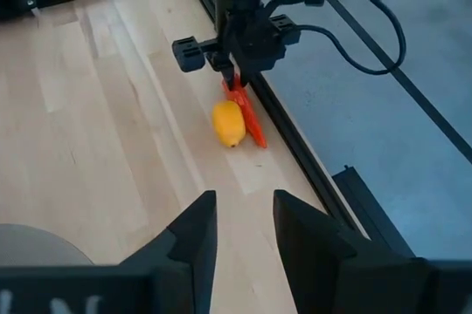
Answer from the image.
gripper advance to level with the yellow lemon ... 32 cm
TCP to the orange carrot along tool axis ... 37 cm
